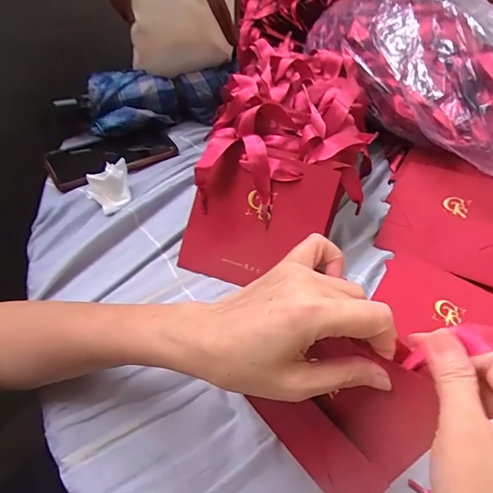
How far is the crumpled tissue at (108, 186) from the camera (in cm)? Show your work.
Edges: (107, 162), (107, 215)
Real span ~ 6.3 cm
Span in pixels = 215 - 162 = 53 px
Focal length ~ 380 px
Depth = focal length * real span / span in pixels = 380 * 6.3 / 53 = 45.2 cm
